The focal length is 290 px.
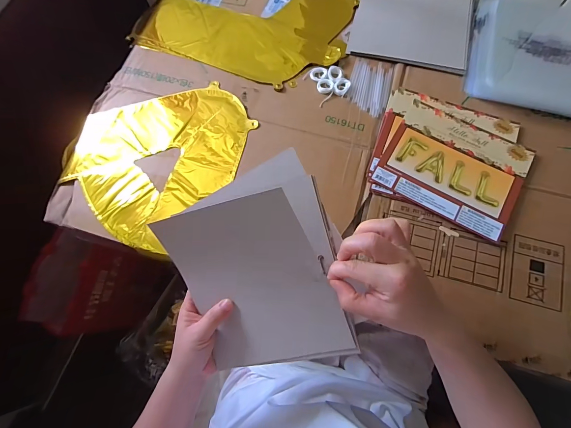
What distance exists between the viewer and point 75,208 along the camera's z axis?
0.471m

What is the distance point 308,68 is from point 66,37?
2.519 feet

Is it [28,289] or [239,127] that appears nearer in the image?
[239,127]

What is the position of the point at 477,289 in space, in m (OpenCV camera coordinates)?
(0.265, 0.104, 0.401)

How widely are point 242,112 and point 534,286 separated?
1.646 feet

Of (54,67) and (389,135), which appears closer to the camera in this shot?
(389,135)

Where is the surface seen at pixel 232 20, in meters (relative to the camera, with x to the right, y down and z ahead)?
(-0.102, -0.369, 0.554)

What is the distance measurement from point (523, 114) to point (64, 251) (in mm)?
1207

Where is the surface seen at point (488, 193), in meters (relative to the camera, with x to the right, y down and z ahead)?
(0.298, -0.030, 0.426)

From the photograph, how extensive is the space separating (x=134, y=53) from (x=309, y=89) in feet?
1.129

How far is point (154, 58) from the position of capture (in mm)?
540

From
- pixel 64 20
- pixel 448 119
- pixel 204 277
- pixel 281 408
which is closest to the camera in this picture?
pixel 204 277

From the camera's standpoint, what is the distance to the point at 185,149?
47.2 cm

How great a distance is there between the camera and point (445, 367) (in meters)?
0.305

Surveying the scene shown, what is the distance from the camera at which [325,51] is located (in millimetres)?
514

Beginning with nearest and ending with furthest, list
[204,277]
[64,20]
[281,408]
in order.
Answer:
[204,277]
[281,408]
[64,20]

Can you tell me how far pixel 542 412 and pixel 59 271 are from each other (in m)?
1.307

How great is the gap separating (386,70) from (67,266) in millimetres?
1054

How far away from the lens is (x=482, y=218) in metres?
0.416

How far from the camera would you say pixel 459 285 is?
402 millimetres

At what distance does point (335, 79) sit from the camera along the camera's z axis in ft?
1.625

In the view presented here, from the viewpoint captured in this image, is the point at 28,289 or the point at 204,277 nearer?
the point at 204,277

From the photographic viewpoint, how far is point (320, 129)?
1.555 feet
